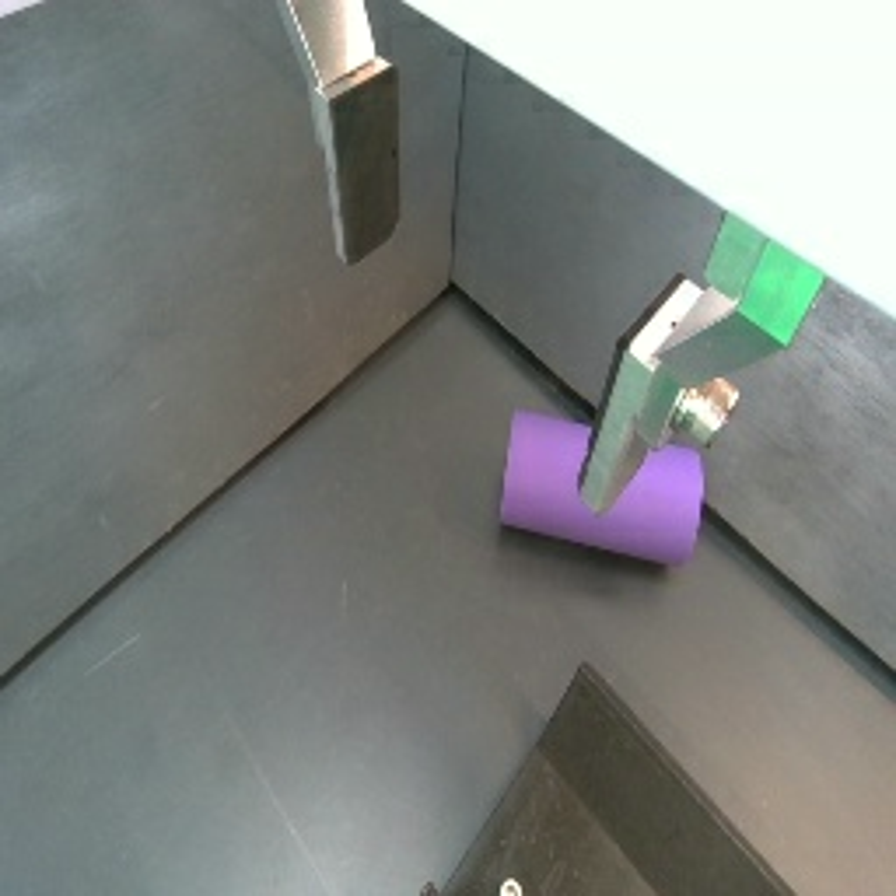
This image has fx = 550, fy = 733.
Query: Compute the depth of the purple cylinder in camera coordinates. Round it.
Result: 28cm
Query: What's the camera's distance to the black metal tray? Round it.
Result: 25cm
